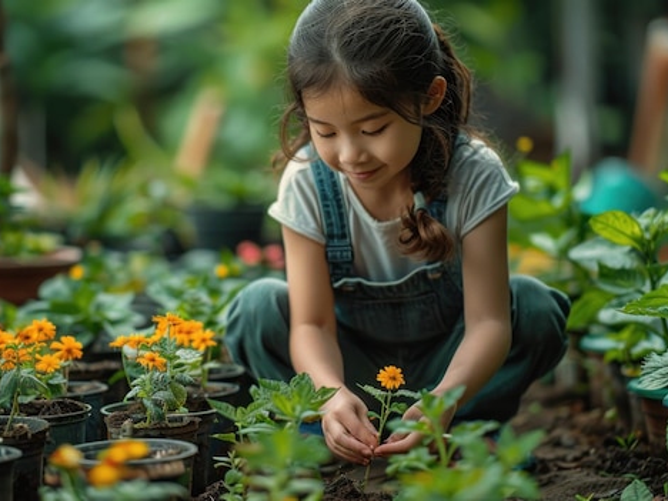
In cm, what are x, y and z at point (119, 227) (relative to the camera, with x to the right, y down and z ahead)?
(-93, -10, 505)

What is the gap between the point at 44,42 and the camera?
34.4 feet

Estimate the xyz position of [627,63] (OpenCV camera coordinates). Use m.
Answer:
(2.68, -1.71, 10.77)

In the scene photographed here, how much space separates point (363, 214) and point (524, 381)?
54 cm

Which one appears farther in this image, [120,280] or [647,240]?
[120,280]

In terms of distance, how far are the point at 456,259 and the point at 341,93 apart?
0.58 m

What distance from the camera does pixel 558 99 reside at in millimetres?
10408

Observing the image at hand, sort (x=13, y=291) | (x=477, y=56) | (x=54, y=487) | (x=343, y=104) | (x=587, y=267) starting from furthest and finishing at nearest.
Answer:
(x=477, y=56), (x=13, y=291), (x=587, y=267), (x=343, y=104), (x=54, y=487)

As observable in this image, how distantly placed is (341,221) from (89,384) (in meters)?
0.65

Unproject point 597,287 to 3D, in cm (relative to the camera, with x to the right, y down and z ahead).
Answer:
(62, 9, 278)

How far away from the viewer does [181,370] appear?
2.20 meters

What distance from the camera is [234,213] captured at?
5272mm

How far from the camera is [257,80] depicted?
390 inches

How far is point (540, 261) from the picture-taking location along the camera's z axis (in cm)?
467

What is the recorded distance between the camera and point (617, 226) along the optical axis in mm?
2529

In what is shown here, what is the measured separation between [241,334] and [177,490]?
1063mm

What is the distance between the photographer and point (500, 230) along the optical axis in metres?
2.44

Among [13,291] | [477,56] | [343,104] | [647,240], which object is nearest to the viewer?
[343,104]

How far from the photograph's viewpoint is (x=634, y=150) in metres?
7.42

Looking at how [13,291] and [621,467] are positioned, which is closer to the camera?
[621,467]

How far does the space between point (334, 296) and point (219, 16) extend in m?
8.75

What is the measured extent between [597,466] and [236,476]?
41.5 inches
